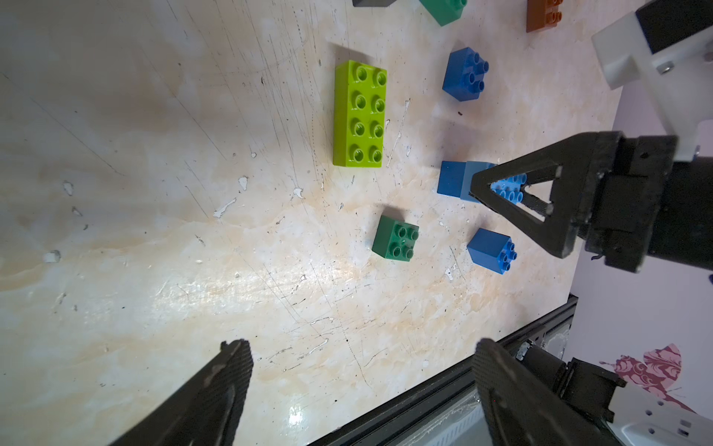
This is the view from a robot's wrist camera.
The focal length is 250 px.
- How much farther off is pixel [542, 327] than the darker blue brick at [450, 181]?
a) 16.1 centimeters
b) 79.5 centimeters
c) 46.7 centimeters
d) 27.4 centimeters
- d) 27.4 centimeters
- Taking depth into account, what's the distance between the darker blue brick at [450, 181] and the orange-brown brick at [543, 15]?
a) 46.8 centimeters
b) 10.0 centimeters
c) 21.6 centimeters
d) 101.3 centimeters
- c) 21.6 centimeters
- How far are pixel [226, 384] and pixel [542, 327] from each other?
a) 16.2 centimeters
b) 63.1 centimeters
c) 124.8 centimeters
d) 31.9 centimeters
- b) 63.1 centimeters
- Which has more distance from the camera: the orange-brown brick at [543, 15] or pixel [595, 199]?
a) pixel [595, 199]
b) the orange-brown brick at [543, 15]
- b) the orange-brown brick at [543, 15]
- Report the depth value at pixel [226, 384].
a) 4.2 centimeters
b) 8.1 centimeters
- b) 8.1 centimeters
- depth of pixel [644, 279]
a) 56.1 centimeters
b) 12.0 centimeters
c) 5.6 centimeters
d) 25.9 centimeters
- a) 56.1 centimeters
- Now determine: pixel [273, 302] or pixel [568, 132], which is farther from the camera?
a) pixel [273, 302]
b) pixel [568, 132]
- b) pixel [568, 132]
- How far does pixel [595, 101] lie from the point of view of this shot?
a) 46.1 centimeters
b) 14.9 centimeters
c) 26.2 centimeters
d) 8.5 centimeters
- a) 46.1 centimeters
